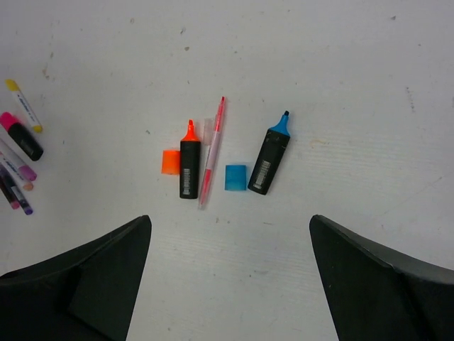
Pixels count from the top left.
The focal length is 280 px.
1. What is the length of the highlighter at (189,145) at its widest or tallest, whichever is longer? Give it in cm. A rough figure will do. Leave out the unit.
10
2. Can the hand, opened 1.2 centimeters, get around the blue cap at (235,172)? (Y/N)
N
3. i need the depth for the pink pen at (211,158)
Give it in cm. A rough figure will do. Leave out the unit.
35
